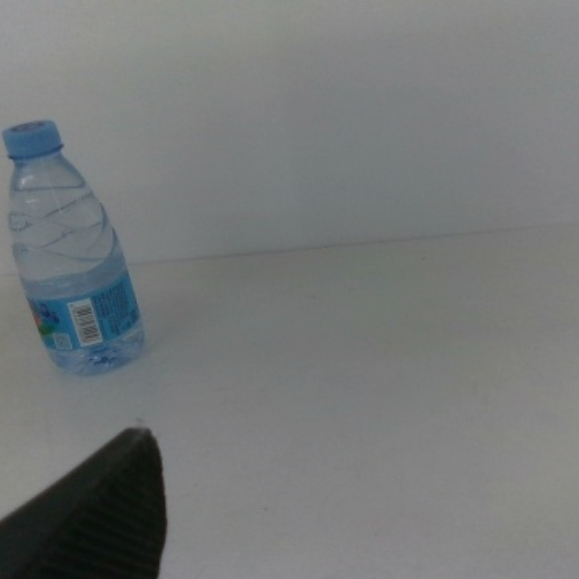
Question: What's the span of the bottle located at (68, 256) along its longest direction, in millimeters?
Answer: ~168 millimeters

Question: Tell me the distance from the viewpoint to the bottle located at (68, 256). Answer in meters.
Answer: ~0.462 meters

